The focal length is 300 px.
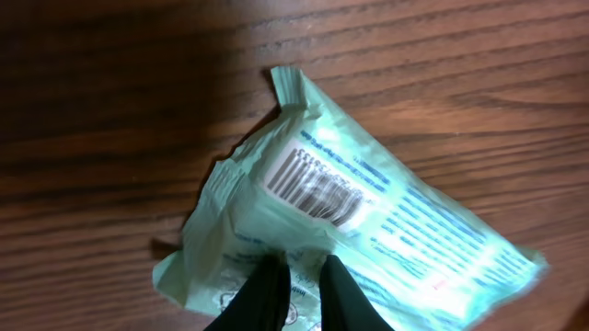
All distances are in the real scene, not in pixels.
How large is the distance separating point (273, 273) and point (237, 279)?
0.066 ft

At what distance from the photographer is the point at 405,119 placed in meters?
0.11

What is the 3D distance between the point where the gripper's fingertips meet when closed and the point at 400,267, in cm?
3.6

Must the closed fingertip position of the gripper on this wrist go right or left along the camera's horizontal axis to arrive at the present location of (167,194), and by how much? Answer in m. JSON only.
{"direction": "left", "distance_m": 0.039}

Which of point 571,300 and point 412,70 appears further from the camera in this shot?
point 571,300

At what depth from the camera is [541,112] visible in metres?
0.12

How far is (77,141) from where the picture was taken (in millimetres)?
81

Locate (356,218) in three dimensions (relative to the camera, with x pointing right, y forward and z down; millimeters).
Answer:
(19, 92, 16)

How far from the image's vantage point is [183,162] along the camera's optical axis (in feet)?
0.30

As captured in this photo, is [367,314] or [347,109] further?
[347,109]

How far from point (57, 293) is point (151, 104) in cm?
7.2

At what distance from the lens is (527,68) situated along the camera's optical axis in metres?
0.11

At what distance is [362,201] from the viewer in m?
0.09

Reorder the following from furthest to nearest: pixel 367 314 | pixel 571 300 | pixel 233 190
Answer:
pixel 571 300 → pixel 233 190 → pixel 367 314

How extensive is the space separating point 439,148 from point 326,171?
2.19 inches

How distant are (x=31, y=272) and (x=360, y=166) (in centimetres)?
10.7

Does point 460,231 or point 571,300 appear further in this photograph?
point 571,300

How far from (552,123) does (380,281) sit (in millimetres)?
103

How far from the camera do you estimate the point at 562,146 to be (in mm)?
135

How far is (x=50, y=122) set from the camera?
0.08m

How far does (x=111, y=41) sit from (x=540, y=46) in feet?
0.46

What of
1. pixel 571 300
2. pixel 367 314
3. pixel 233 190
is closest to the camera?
pixel 367 314

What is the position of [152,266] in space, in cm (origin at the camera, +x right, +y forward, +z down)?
(-5.0, 10.3, 3.5)

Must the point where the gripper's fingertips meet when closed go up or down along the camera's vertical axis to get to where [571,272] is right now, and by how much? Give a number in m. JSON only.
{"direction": "down", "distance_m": 0.033}

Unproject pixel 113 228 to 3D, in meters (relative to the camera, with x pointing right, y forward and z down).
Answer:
(-0.057, 0.094, 0.020)

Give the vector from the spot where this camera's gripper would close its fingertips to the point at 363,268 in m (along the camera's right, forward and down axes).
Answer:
(0.023, 0.002, 0.000)

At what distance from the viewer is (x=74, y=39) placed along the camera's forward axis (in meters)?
0.07
